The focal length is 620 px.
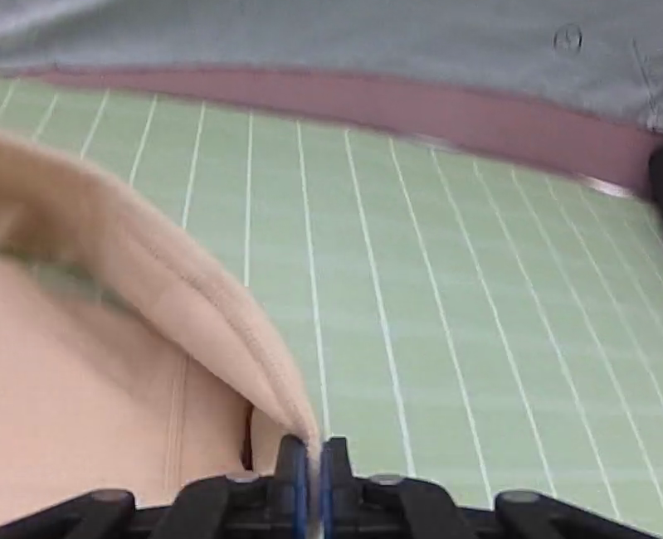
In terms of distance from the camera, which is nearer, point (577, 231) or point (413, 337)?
point (413, 337)

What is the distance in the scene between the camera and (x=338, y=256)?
1.208 feet

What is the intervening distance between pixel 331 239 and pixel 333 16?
200mm

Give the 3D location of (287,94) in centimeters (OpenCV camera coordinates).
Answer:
(-3.5, -14.1, 48.3)

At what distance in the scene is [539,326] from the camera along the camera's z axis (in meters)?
0.37

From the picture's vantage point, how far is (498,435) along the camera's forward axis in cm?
29.4

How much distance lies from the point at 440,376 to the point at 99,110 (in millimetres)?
309

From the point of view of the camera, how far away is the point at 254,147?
44.0 centimetres

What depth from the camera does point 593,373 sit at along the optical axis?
1.149ft

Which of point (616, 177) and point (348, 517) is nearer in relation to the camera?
point (348, 517)

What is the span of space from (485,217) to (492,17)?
176 mm

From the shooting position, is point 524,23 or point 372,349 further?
point 524,23

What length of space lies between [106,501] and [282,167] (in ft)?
1.19

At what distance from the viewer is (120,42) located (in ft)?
1.44

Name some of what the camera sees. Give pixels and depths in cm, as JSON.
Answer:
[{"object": "mauve strip", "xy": [387, 94], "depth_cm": 50.0}]

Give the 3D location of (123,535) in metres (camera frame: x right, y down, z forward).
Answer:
(-0.030, 0.038, 0.078)

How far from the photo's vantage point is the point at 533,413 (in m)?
0.31

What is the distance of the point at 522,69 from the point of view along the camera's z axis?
509mm
